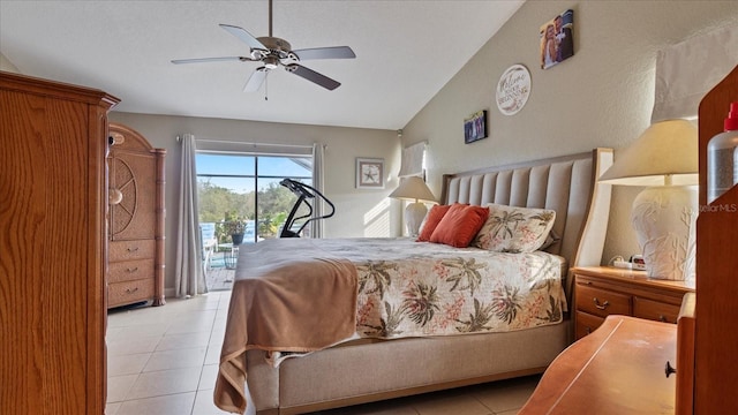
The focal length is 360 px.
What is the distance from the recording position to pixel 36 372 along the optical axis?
897 mm

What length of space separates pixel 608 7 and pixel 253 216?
4.48 metres

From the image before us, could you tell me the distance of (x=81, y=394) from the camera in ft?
3.12

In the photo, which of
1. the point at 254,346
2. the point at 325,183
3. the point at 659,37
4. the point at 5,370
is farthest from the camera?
the point at 325,183

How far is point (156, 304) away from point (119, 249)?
2.46 feet

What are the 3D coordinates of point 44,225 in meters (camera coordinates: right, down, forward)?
(-0.81, 0.04, 0.90)

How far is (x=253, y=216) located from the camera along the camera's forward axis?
16.9 feet

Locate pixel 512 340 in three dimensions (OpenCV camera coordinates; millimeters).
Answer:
(832, 772, 2094)

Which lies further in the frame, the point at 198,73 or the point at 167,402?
the point at 198,73

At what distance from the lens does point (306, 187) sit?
4.32 metres

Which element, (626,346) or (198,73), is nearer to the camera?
(626,346)

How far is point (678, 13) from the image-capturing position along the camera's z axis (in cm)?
195

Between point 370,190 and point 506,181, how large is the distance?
2.57m

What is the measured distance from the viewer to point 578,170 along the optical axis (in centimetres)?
244

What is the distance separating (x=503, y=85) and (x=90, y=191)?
3.27m

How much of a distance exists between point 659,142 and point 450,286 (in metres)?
1.23

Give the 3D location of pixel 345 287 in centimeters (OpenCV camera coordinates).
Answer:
(-11, 39, 174)

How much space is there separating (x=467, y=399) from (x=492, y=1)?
3042 mm

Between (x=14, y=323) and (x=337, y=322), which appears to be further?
(x=337, y=322)

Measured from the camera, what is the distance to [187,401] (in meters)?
2.07

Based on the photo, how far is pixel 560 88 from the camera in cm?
271

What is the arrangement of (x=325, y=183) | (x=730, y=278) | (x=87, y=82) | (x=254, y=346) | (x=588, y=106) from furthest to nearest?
(x=325, y=183)
(x=87, y=82)
(x=588, y=106)
(x=254, y=346)
(x=730, y=278)

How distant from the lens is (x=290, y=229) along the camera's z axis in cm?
464
